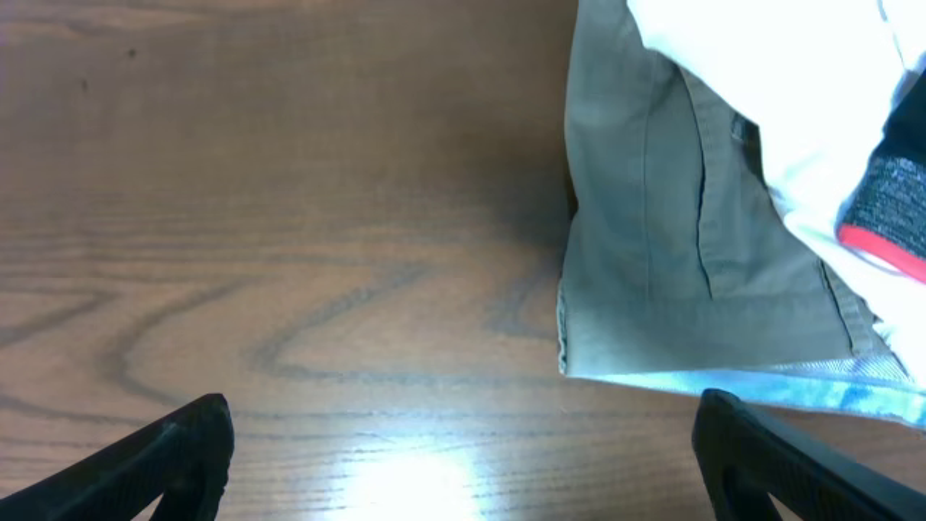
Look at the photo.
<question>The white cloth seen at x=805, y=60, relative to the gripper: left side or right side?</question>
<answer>right</answer>
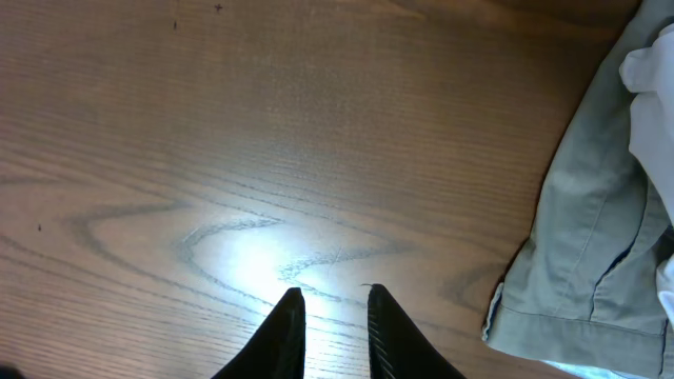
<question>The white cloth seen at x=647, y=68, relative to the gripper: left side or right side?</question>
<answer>right</answer>
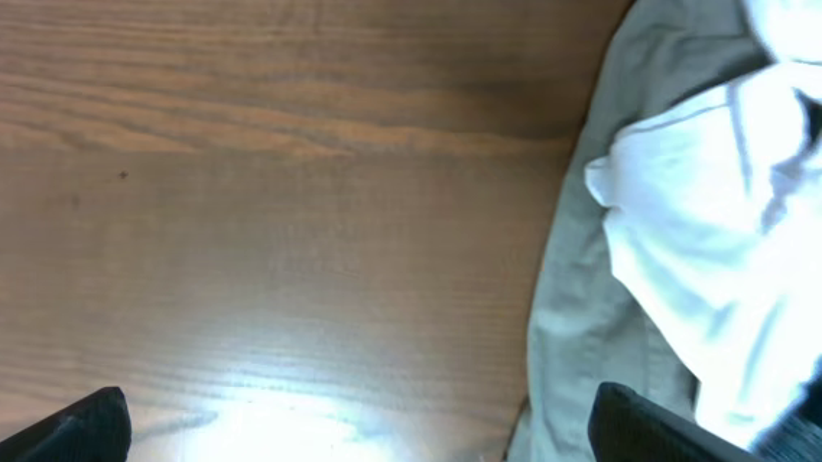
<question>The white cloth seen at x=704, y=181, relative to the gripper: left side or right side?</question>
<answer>right</answer>
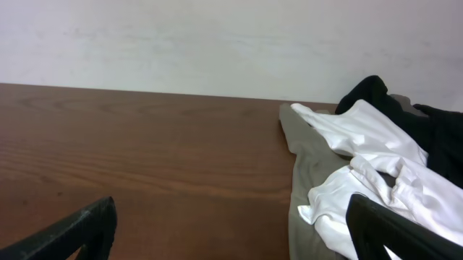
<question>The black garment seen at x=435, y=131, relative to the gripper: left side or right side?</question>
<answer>right</answer>
